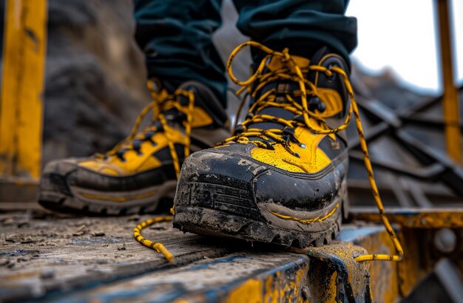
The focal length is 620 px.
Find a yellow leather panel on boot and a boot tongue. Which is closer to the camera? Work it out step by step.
Yellow leather panel on boot: pixel (291, 161), depth: about 49.9 cm
Boot tongue: pixel (280, 91), depth: about 58.0 cm
Compare the depths: 49.9 < 58.0
Answer: yellow leather panel on boot
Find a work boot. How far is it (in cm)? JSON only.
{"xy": [275, 158], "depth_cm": 49.1}
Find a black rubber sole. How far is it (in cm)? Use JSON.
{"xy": [251, 227], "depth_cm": 45.6}
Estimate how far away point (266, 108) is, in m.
0.571
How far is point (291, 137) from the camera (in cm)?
52.7
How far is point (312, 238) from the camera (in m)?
0.483
